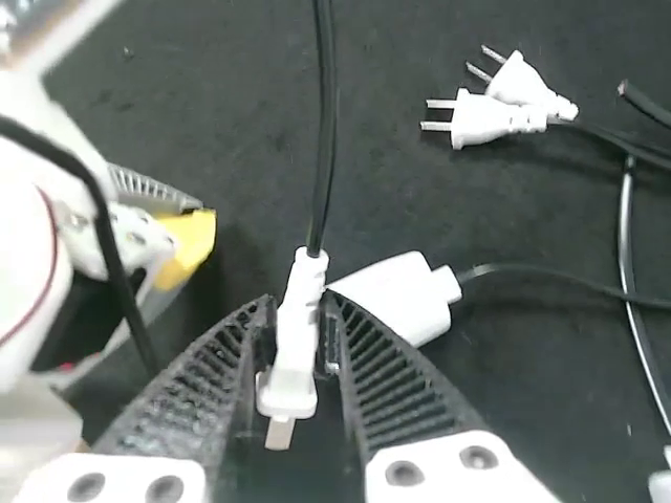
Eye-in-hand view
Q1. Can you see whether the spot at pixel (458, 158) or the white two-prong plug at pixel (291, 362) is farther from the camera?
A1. That's the spot at pixel (458, 158).

